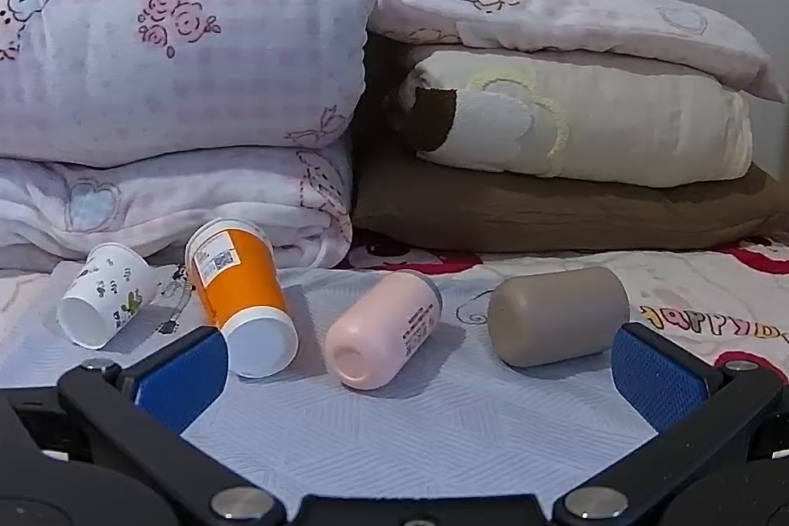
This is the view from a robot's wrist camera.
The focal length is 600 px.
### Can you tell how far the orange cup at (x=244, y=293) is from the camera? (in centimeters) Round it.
Maybe 44 centimeters.

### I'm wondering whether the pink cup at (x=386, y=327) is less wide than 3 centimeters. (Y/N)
N.

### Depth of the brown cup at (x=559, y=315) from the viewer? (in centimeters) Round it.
46 centimeters, roughly.

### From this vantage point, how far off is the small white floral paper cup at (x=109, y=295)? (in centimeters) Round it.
Close to 44 centimeters.

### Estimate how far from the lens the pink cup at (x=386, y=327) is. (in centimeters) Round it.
That's 43 centimeters.

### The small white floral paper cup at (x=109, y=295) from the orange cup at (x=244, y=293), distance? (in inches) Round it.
The distance is about 5 inches.

